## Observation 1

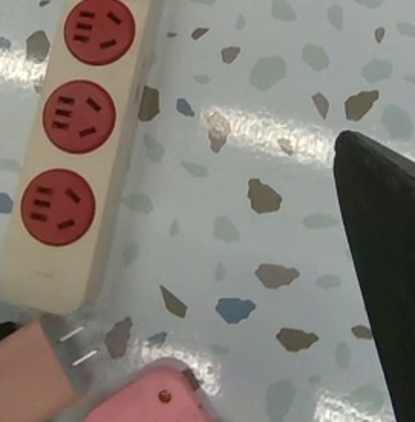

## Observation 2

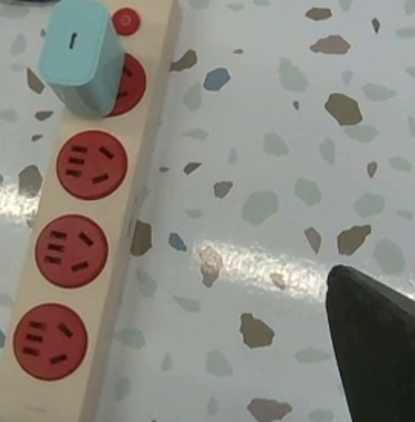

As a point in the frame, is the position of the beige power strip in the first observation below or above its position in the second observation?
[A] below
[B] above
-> B
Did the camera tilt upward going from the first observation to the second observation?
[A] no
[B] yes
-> B
